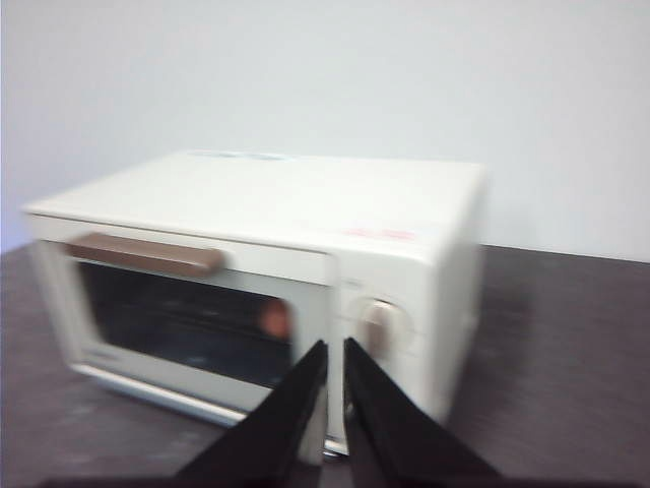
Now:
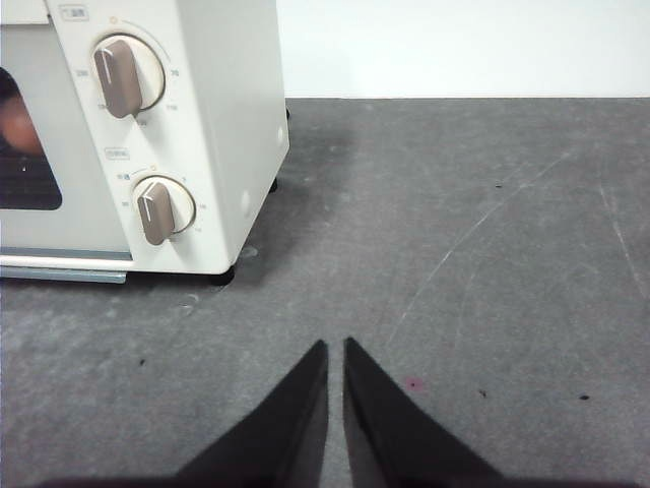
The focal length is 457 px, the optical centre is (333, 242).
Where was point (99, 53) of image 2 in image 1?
[372, 324]
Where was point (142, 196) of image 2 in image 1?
hidden
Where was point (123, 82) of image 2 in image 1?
[380, 342]
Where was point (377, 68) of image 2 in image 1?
[559, 225]
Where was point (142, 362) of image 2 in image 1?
out of view
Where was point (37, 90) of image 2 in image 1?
[306, 319]
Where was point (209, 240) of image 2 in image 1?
hidden
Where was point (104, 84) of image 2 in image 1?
[369, 341]
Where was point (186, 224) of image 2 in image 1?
hidden
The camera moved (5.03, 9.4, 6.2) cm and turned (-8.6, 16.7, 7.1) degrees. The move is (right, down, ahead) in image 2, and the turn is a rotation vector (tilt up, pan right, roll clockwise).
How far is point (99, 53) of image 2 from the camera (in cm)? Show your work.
Match in image 1: (372, 324)
Lens distortion: small
With the camera's turn undone = (372, 324) rotated by (8.6, -16.7, -7.1) degrees = (244, 258)
Parallax in y = 258 − 53 = 205 px
Pixels from centre = 258 − 242 = 16 px
Depth = (focal length × move down − pixels from centre × move ahead) / parallax = (457 × 9.4 − 16 × 6.2) / 205 = (4295.8 − 99.2) / 205 = 4196.6 / 205 = 20.5 cm
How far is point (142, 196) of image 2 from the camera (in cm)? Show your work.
Match in image 1: hidden, so can't triangulate
Depth by eye ≈ 24.7 cm
